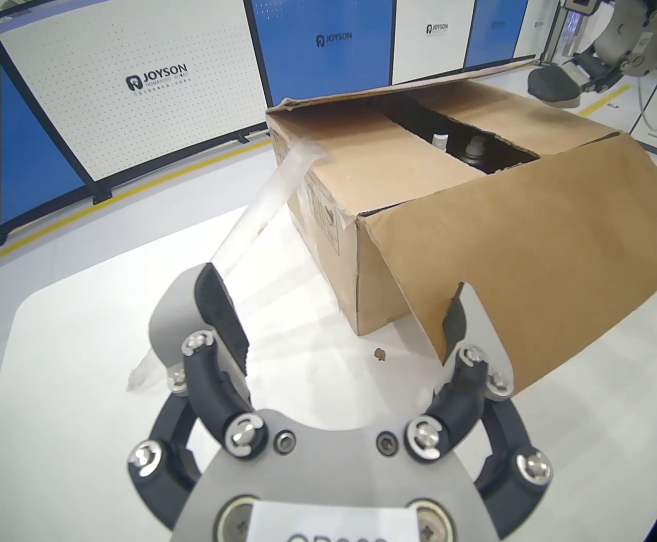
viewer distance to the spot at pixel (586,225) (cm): 14.4
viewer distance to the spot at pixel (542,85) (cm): 22.8
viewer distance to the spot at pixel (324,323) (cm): 28.6
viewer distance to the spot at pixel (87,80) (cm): 133.6
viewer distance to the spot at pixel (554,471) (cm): 18.1
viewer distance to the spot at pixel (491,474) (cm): 6.7
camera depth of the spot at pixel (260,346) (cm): 27.4
